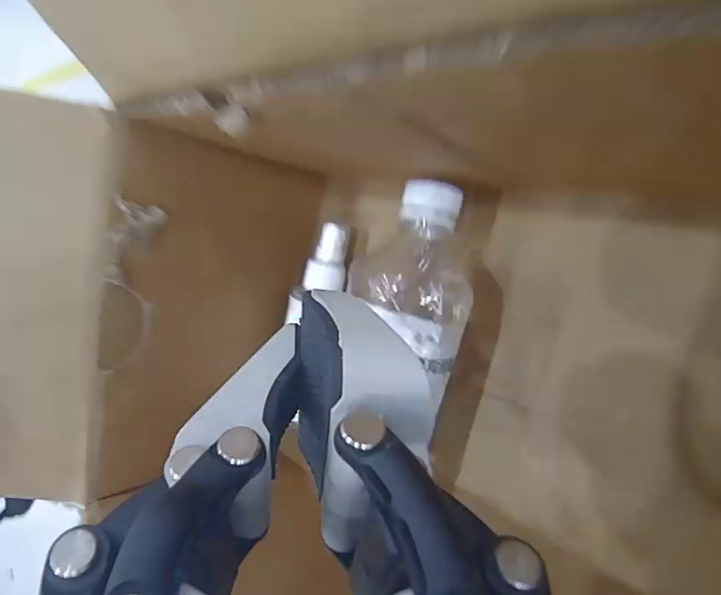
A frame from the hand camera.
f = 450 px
more distant of the spot at (554, 237) / the spot at (680, 225)	the spot at (554, 237)
more distant of the spot at (175, 280) / the spot at (31, 194)	the spot at (175, 280)
more distant of the spot at (501, 258) / the spot at (284, 283)	the spot at (284, 283)
the spot at (321, 411) distance from lens	10 cm
Distance (the spot at (501, 258), the spot at (31, 194))	24 cm
distance from the spot at (554, 237) to the spot at (680, 225)	5 cm
